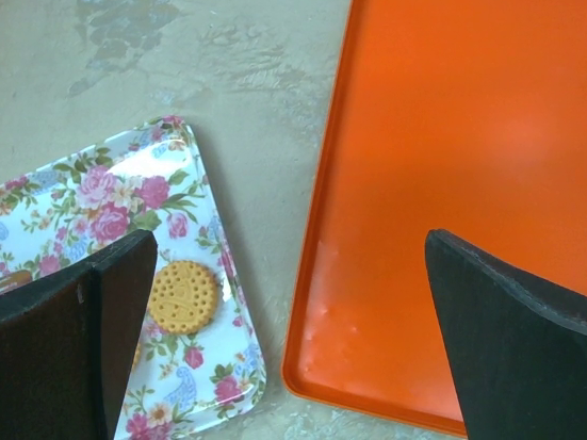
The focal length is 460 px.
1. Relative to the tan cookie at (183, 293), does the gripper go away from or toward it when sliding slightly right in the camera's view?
away from
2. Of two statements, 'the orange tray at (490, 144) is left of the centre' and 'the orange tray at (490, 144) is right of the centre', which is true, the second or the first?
the second
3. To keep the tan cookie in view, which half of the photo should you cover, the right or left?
right
